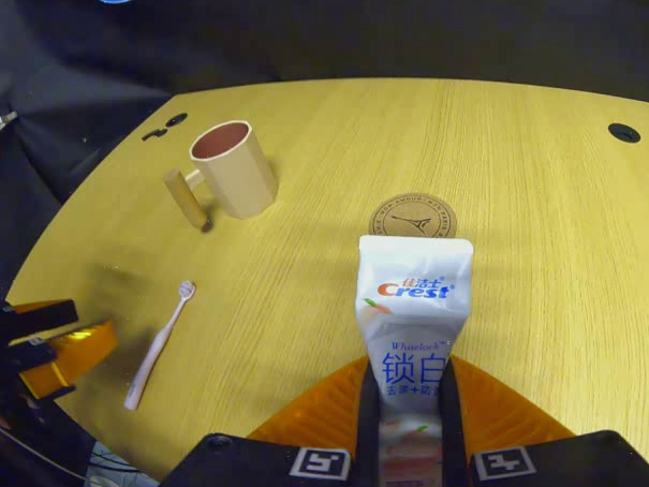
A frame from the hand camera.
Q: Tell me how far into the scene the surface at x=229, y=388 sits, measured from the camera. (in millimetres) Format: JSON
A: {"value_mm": 286}
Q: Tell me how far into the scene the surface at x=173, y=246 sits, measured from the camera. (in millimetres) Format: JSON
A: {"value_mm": 429}
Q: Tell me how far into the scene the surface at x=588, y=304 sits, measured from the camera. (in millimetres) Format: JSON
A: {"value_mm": 242}
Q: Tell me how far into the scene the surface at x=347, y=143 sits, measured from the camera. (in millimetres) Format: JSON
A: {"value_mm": 478}
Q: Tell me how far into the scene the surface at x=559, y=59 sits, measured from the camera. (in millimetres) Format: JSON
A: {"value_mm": 387}
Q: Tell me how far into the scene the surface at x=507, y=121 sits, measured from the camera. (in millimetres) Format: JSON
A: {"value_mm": 430}
